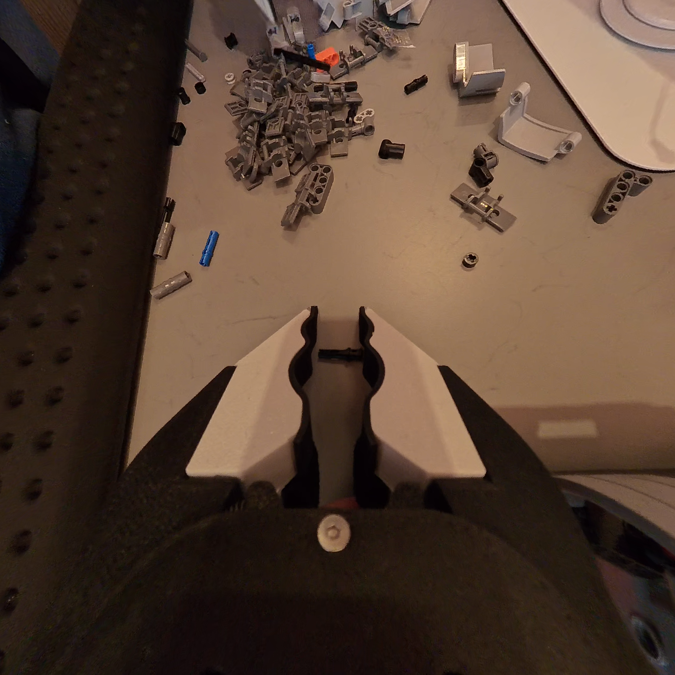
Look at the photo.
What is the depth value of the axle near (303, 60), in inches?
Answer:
8.2in.
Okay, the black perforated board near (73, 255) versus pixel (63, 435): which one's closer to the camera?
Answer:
Pixel (63, 435).
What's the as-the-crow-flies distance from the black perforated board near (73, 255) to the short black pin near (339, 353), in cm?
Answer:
17.1cm.
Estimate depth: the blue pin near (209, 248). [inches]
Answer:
7.1in.
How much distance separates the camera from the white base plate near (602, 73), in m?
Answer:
0.177m.
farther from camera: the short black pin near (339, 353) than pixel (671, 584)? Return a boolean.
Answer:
True
